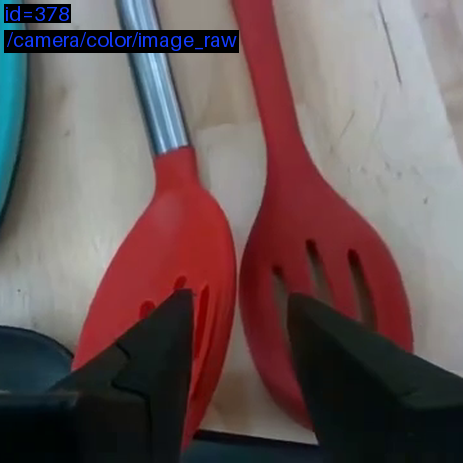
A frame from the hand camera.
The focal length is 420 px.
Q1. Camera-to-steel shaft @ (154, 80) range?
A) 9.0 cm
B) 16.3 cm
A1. B

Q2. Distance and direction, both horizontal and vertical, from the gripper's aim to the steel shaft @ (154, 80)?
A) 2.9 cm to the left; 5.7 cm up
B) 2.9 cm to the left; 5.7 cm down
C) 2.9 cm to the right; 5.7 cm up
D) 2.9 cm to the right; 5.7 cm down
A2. A

